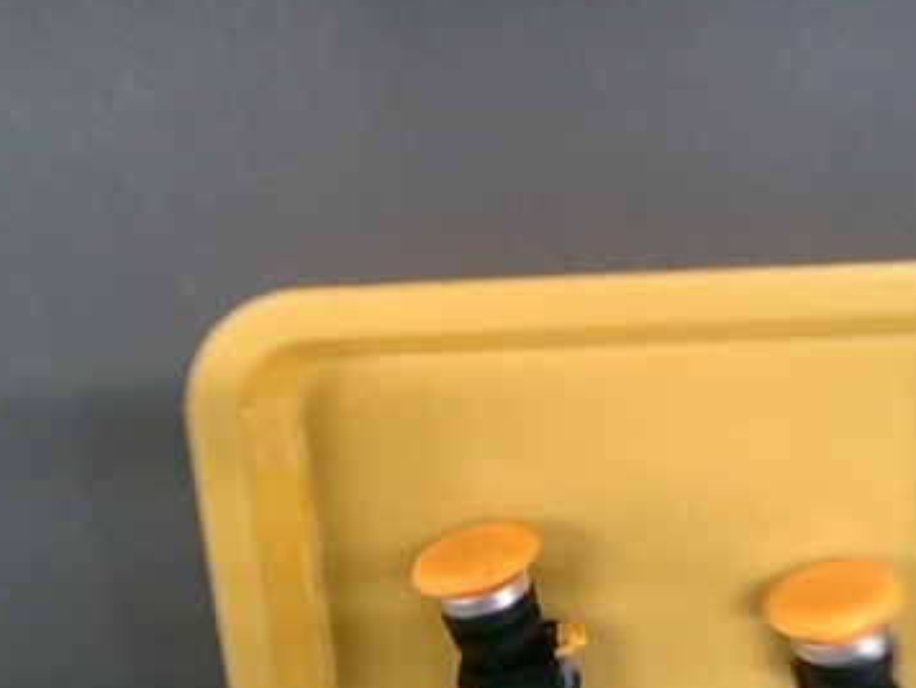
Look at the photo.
Query: I'm about to grab the yellow button @ <842, 599>. How wide is it? (Unit: cm) A rough figure will do. Just the number.
Result: 4
Query: Q: distance between the yellow tray @ <699, 432> and the yellow button @ <842, 599>? (Unit: cm) A rough figure will do. Just the number.
Result: 6
